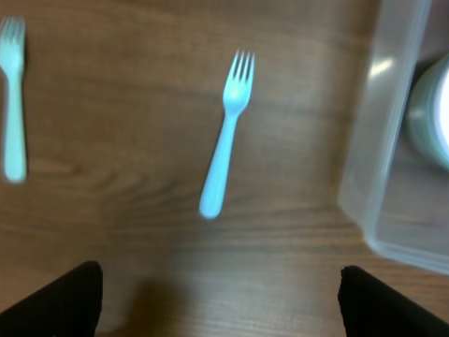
What's the range from the camera to the fork seen at (239, 79)?
around 29.2cm
Relative to where the hand is now, is the fork seen at (239, 79) left or right?
right
Check the wrist cam and decide if the hand goes up or down to aim at the fork seen at (239, 79).
up
